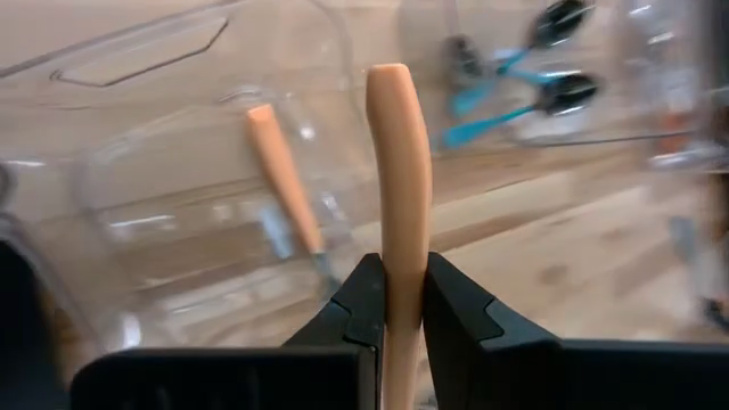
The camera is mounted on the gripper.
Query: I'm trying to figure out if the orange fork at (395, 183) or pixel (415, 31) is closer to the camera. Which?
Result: The orange fork at (395, 183)
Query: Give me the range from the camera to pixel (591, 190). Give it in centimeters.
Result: ~44.0 cm
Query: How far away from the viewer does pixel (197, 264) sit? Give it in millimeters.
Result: ~251 mm
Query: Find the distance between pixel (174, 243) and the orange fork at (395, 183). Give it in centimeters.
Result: ~20.5 cm
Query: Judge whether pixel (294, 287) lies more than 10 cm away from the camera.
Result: Yes
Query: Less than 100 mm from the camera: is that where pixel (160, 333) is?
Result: No
